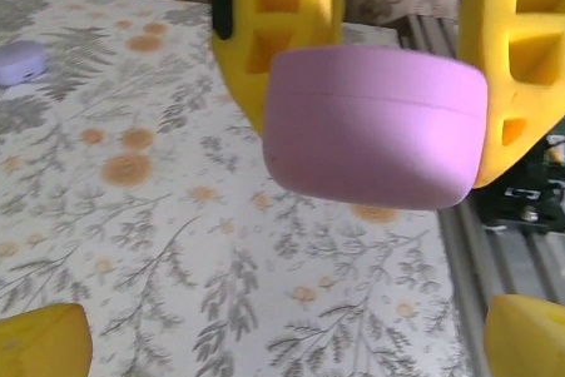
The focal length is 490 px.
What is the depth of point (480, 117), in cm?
8.4
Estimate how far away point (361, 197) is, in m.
0.080
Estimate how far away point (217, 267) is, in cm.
33.3
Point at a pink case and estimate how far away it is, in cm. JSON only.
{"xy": [371, 125], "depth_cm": 7.4}
